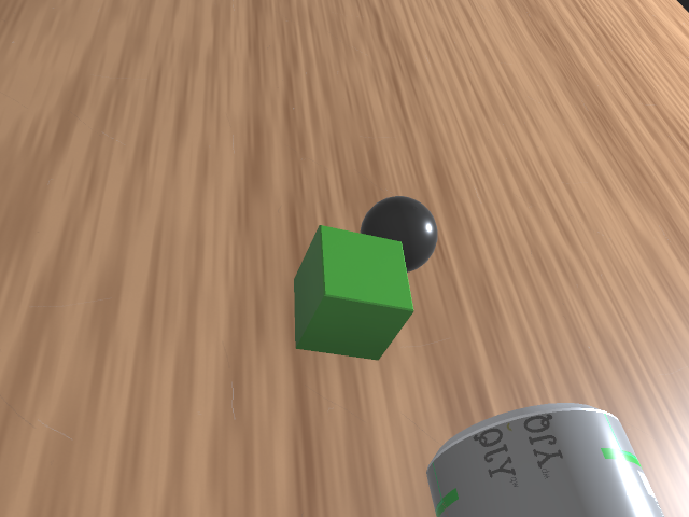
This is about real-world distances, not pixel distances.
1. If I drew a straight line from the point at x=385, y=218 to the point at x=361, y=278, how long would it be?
Approx. 2.1in
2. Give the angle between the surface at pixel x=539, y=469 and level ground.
Approx. 33 deg
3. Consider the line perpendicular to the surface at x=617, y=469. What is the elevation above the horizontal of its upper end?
Approx. 83 deg
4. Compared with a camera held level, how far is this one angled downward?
Approx. 43 deg
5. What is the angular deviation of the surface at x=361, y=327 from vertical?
Approx. 0 deg
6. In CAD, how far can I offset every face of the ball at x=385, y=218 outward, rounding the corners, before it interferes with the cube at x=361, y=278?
Approx. 0.3in
